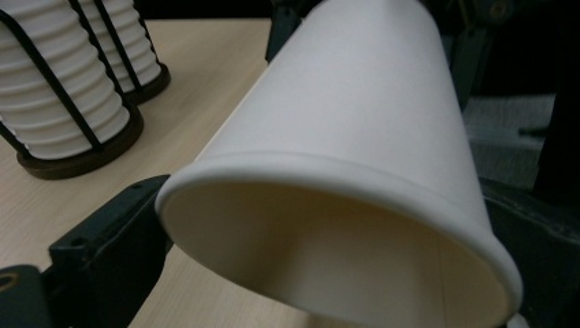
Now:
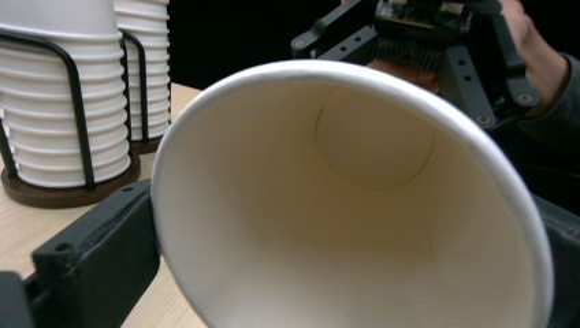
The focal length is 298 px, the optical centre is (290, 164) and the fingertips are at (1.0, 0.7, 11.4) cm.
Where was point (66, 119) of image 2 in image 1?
[40, 86]
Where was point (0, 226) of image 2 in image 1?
[35, 202]
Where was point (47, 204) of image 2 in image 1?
[67, 174]
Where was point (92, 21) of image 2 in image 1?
out of view
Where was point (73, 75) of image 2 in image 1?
[21, 36]
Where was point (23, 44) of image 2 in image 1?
out of view
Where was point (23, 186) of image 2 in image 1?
[39, 163]
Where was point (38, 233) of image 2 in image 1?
[68, 202]
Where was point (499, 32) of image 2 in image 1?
out of view
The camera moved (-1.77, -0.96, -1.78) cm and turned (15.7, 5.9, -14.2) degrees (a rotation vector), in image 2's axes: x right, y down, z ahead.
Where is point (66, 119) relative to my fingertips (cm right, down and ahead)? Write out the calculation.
In image 1: (40, 86)
Lens distortion: small
With the camera's turn undone = (40, 86) rotated by (-15.7, -5.9, 14.2) degrees = (20, 102)
Parallax in x = 20 - 66 = -46 px
Pixels from centre = 20 - 290 = -270 px
Depth = (focal length × move right - pixels from centre × move ahead) / parallax = (298 × (-1.77) - (-270) × (-1.78)) / (-46) = (-527.46 - 480.6) / (-46) = -1008.06 / (-46) = 21.9 cm
Right of the camera ≈ -16.6 cm
Down from the camera ≈ -3.4 cm
From the fingertips = (right, down, depth) - fingertips = (-16.6, -3.4, 21.9) - (1.0, 0.7, 11.4) = (-17.6, -4.1, 10.5) cm
Between the fingers? no
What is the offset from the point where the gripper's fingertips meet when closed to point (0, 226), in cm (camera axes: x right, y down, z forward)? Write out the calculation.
In image 1: (35, 202)
Lens distortion: small
With the camera's turn undone = (35, 202) rotated by (-15.7, -5.9, 14.2) degrees = (-51, 217)
Parallax in x = -51 - 0 = -51 px
Pixels from centre = -51 - 290 = -341 px
Depth = (focal length × move right - pixels from centre × move ahead) / parallax = (298 × (-1.77) - (-341) × (-1.78)) / (-51) = (-527.46 - 606.98) / (-51) = -1134.44 / (-51) = 22.2 cm
Right of the camera ≈ -21.8 cm
Down from the camera ≈ 4.7 cm
From the fingertips = (right, down, depth) - fingertips = (-21.8, 4.7, 22.2) - (1.0, 0.7, 11.4) = (-22.8, 4.0, 10.8) cm
Between the fingers? no
